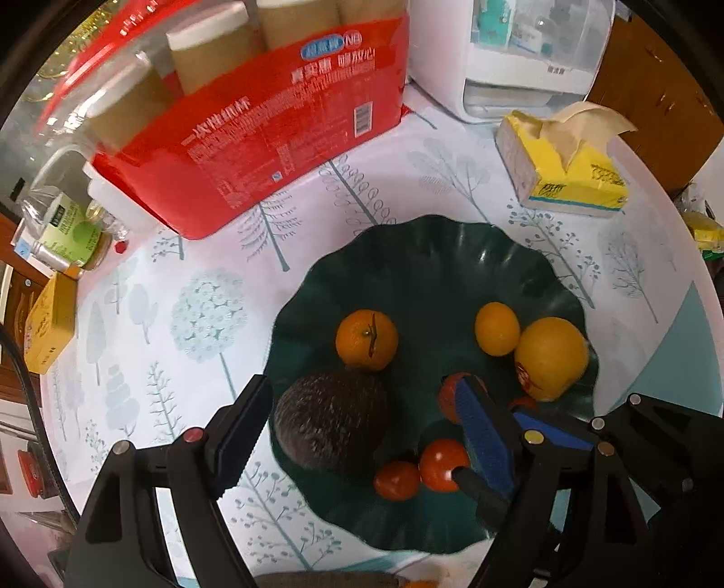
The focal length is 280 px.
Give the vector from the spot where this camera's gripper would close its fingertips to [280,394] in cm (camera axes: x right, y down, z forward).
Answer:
(-5.2, 2.3, 3.9)

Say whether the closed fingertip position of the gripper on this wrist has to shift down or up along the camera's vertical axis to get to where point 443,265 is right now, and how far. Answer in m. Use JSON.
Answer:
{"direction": "up", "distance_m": 0.065}

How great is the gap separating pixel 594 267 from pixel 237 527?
15.66 inches

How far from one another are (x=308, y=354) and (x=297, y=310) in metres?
0.031

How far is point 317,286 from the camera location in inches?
7.50

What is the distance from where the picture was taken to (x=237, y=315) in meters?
0.215

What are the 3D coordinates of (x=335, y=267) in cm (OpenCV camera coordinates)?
(-1.7, -2.7, 19.3)

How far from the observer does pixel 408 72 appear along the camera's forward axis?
27.7 centimetres

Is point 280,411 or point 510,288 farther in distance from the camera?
point 510,288

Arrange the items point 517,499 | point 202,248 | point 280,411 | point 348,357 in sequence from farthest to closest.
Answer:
1. point 202,248
2. point 348,357
3. point 280,411
4. point 517,499

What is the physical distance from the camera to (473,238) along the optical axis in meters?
0.193

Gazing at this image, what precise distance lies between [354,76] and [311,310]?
0.636 ft

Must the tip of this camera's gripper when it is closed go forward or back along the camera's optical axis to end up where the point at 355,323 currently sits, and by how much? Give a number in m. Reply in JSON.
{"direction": "forward", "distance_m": 0.035}

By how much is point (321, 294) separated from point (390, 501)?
0.152 m

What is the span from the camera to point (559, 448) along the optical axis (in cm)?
6.0

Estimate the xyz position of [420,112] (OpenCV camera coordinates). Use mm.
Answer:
(73, -238, 276)

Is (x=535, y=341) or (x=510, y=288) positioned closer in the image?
(x=535, y=341)

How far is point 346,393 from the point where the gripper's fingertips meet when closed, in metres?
0.014

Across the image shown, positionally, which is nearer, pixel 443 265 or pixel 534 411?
pixel 534 411

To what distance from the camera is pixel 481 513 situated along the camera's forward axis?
0.082 m

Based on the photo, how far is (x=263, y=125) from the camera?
169 millimetres

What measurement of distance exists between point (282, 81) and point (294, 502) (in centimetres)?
30.6

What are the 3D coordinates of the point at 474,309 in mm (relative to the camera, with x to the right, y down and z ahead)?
(83, 2, 190)

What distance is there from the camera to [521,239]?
8.35 inches

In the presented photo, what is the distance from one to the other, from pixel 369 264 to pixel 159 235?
256mm

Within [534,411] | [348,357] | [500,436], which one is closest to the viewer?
[500,436]

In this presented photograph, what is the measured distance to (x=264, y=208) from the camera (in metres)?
0.248
